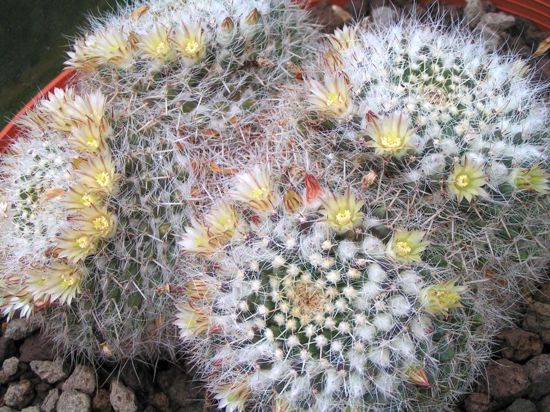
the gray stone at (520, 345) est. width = 16 millimetres
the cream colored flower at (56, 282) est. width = 19 millimetres
